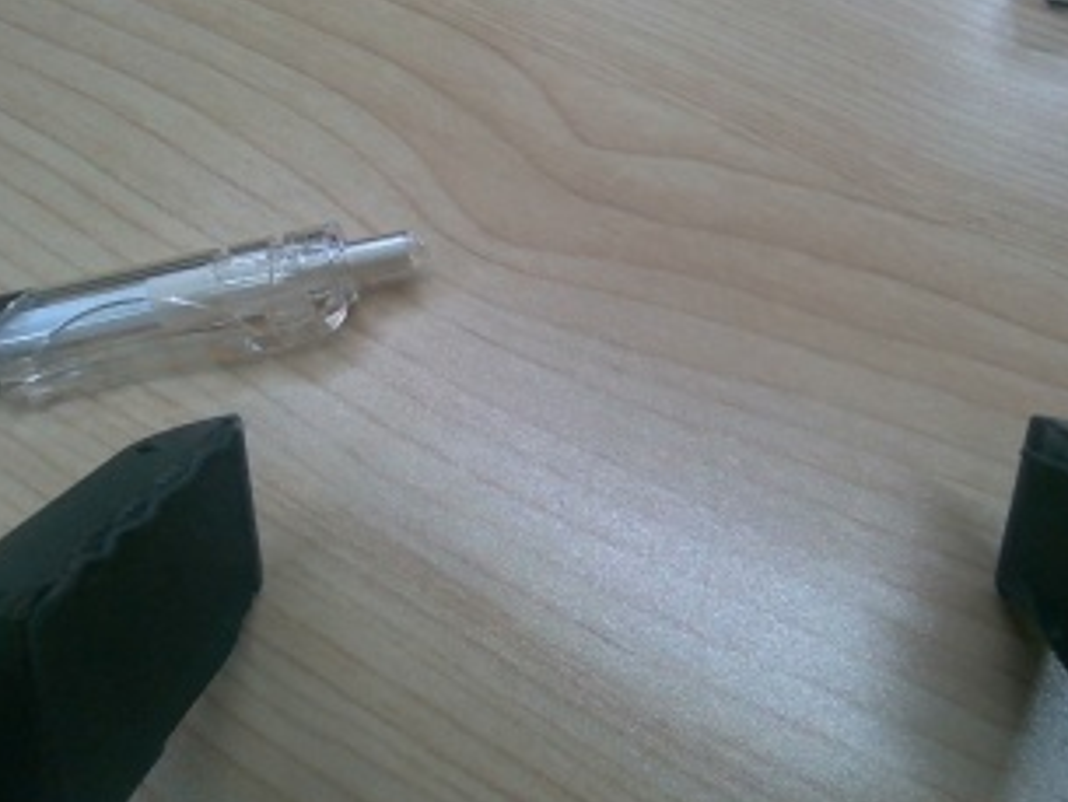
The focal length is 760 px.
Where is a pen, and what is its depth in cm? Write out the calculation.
Location: (229, 302)
Opposite edges: (108, 279), (129, 379)
Size in pixels = √((129 - 108)² + (379 - 279)²) = 102 px
Actual size ≈ 1.4 cm
Depth = focal length · actual size / size in pixels = 760 · 1.4 / 102 = 10.4 cm
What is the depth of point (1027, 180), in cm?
12.6
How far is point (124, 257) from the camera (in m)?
0.119
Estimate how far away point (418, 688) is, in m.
0.091
